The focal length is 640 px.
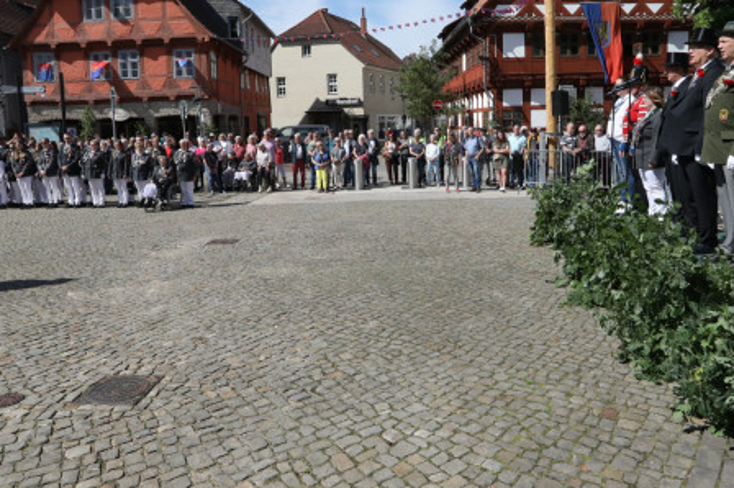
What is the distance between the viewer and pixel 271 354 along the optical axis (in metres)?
4.71

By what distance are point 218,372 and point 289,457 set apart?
1.30m

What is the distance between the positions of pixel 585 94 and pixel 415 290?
2866 centimetres

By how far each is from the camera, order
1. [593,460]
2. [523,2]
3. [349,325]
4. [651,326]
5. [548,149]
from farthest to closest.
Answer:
[523,2]
[548,149]
[349,325]
[651,326]
[593,460]

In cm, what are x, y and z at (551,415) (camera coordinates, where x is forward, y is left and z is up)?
(356, -102, -93)

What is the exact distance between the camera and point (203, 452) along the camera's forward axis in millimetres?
3374

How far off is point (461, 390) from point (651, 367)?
3.85 ft

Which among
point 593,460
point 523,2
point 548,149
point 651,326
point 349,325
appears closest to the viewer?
point 593,460

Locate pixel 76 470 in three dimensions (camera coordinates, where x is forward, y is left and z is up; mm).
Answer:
(3288, 1402, -1085)

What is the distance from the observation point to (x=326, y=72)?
181 feet

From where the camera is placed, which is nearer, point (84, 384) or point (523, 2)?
point (84, 384)

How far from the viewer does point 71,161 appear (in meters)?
15.9

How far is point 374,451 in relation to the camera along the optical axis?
330cm

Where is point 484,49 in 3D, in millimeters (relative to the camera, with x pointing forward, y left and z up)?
(31647, -6025, 9965)

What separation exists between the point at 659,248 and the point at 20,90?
32.2 meters

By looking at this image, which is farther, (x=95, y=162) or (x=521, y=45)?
(x=521, y=45)

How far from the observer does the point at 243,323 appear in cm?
549

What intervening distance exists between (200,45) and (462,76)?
1610 cm

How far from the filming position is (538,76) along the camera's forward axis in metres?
30.7

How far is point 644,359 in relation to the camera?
3993 mm

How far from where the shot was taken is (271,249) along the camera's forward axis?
8.90m

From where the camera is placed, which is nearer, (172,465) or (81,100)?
(172,465)

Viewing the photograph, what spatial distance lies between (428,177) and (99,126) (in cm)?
2145
